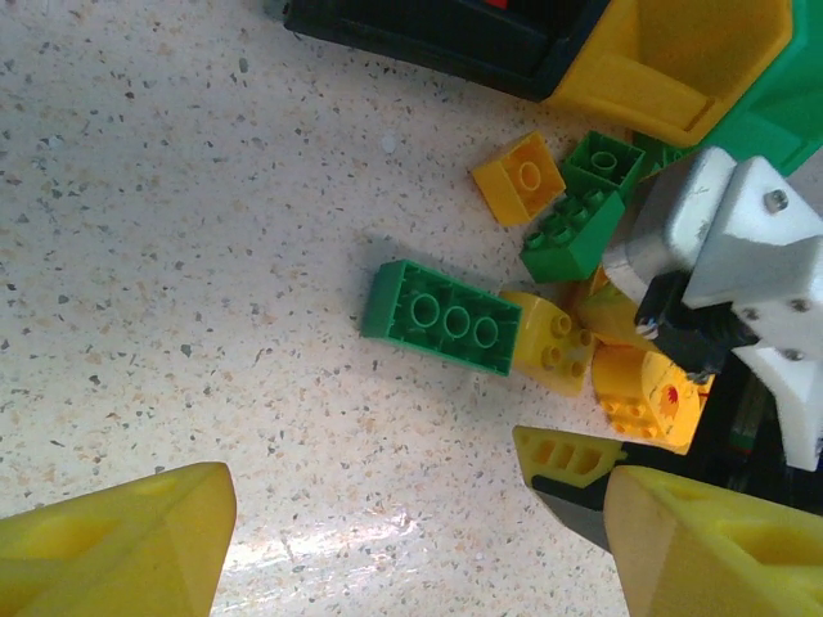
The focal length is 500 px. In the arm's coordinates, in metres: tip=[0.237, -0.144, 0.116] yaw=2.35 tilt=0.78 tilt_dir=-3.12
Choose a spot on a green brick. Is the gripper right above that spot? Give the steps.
Green brick: pixel (421, 309)
Spot straight below the gripper: (255, 416)
Offset right in the picture ≈ 0.060 m
Offset up in the picture ≈ 0.041 m
Picture right, in the arm's axes = (cos(yaw), sin(yaw)) = (cos(2.35), sin(2.35)) = (-0.703, 0.711)
Picture up, in the arm's axes = (-sin(yaw), cos(yaw)) = (-0.711, -0.703)
Move = offset right · picture right + offset up · picture up = 0.060 · (-0.703, 0.711) + 0.041 · (-0.711, -0.703) = (-0.071, 0.014) m
Target = tip + move = (0.237, -0.144) + (-0.071, 0.014) = (0.166, -0.130) m
Length of the move = √((-0.071)² + 0.014²) = 0.072 m
Lined up (within 0.02 m)? 0.072 ≥ 0.02, so no
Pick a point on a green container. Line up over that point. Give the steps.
Green container: pixel (755, 125)
Spot straight below the gripper: (255, 416)
Offset right in the picture ≈ 0.278 m
Offset up in the picture ≈ 0.158 m
Picture right, in the arm's axes = (cos(yaw), sin(yaw)) = (cos(2.35), sin(2.35)) = (-0.703, 0.711)
Picture up, in the arm's axes = (-sin(yaw), cos(yaw)) = (-0.711, -0.703)
Move = offset right · picture right + offset up · picture up = 0.278 · (-0.703, 0.711) + 0.158 · (-0.711, -0.703) = (-0.308, 0.087) m
Target = tip + move = (0.237, -0.144) + (-0.308, 0.087) = (-0.071, -0.057) m
Length of the move = √((-0.308)² + 0.087²) = 0.320 m
Lined up before moving (within 0.02 m)? 0.320 ≥ 0.02, so no
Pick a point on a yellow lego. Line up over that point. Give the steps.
Yellow lego: pixel (521, 180)
Spot straight below the gripper: (255, 416)
Offset right in the picture ≈ 0.110 m
Offset up in the picture ≈ 0.101 m
Picture right, in the arm's axes = (cos(yaw), sin(yaw)) = (cos(2.35), sin(2.35)) = (-0.703, 0.711)
Picture up, in the arm's axes = (-sin(yaw), cos(yaw)) = (-0.711, -0.703)
Move = offset right · picture right + offset up · picture up = 0.110 · (-0.703, 0.711) + 0.101 · (-0.711, -0.703) = (-0.149, 0.007) m
Target = tip + move = (0.237, -0.144) + (-0.149, 0.007) = (0.088, -0.137) m
Length of the move = √((-0.149)² + 0.007²) = 0.149 m
Lined up before moving (within 0.02 m)? 0.149 ≥ 0.02, so no
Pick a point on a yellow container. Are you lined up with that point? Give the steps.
Yellow container: pixel (641, 44)
Spot straight below the gripper: (255, 416)
Offset right in the picture ≈ 0.225 m
Offset up in the picture ≈ 0.211 m
Picture right, in the arm's axes = (cos(yaw), sin(yaw)) = (cos(2.35), sin(2.35)) = (-0.703, 0.711)
Picture up, in the arm's axes = (-sin(yaw), cos(yaw)) = (-0.711, -0.703)
Move = offset right · picture right + offset up · picture up = 0.225 · (-0.703, 0.711) + 0.211 · (-0.711, -0.703) = (-0.308, 0.012) m
Target = tip + move = (0.237, -0.144) + (-0.308, 0.012) = (-0.071, -0.132) m
Length of the move = √((-0.308)² + 0.012²) = 0.308 m
Lined up (within 0.02 m)? 0.308 ≥ 0.02, so no
